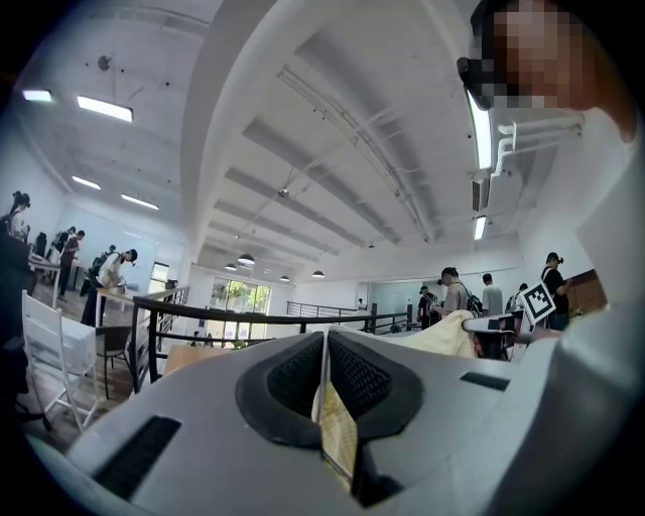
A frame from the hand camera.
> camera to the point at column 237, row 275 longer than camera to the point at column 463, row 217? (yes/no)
yes
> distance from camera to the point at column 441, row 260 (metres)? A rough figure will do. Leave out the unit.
4.5
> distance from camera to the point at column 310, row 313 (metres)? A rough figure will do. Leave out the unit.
7.2
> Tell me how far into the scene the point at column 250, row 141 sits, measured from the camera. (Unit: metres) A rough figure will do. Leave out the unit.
2.3
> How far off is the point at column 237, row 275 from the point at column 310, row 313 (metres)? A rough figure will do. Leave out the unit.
4.1
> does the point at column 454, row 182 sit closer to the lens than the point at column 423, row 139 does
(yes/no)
no
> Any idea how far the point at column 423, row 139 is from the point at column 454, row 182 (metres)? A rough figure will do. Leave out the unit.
1.3
